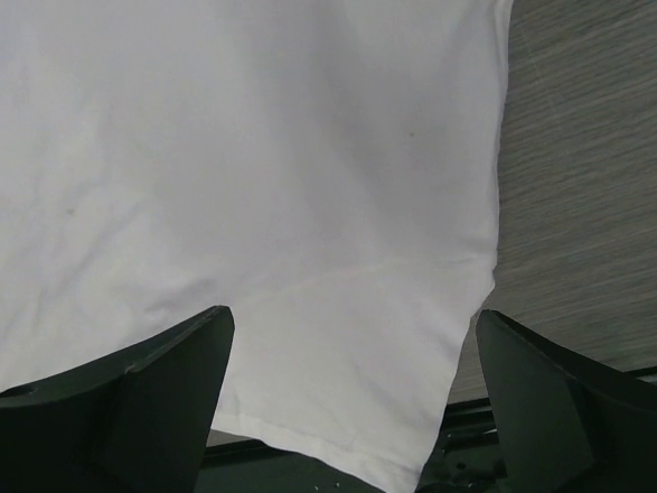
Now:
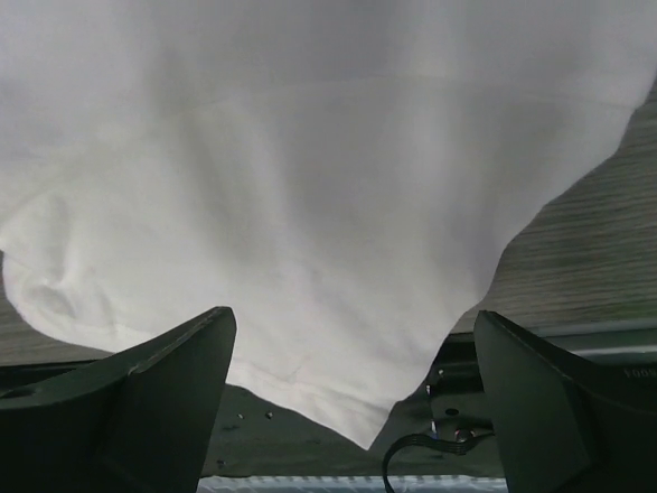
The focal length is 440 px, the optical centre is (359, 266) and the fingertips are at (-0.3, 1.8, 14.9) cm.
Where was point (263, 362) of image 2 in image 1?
[331, 437]
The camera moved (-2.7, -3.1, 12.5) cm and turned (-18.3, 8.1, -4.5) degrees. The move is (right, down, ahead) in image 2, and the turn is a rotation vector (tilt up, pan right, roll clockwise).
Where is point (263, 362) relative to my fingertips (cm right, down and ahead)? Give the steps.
Match in image 1: (331, 437)
Lens distortion: small
Corrected for the turn = (331, 437) rotated by (18.3, -8.1, 4.5) degrees = (264, 285)
Disparity in y = 285 − 362 = -77 px
Pixels from centre = 285 − 266 = 19 px
Depth = (focal length × move down − pixels from centre × move ahead) / disparity = (440 × (-3.1) − 19 × 12.5) / (-77) = (-1364 − 237.5) / (-77) = -1601.5 / (-77) = 20.8 cm
Right of the camera = (x − centre x) × depth / focal length = (263 − 359) × 20.8 / 440 = -4.5 cm
Down from the camera = (y − centre y) × depth / focal length = (362 − 266) × 20.8 / 440 = 4.5 cm
Offset = (right, down, depth) − fingertips = (-4.5, 4.5, 20.8) − (-0.3, 1.8, 14.9) = (-4.2, 2.7, 5.9) cm
Between the fingers? no
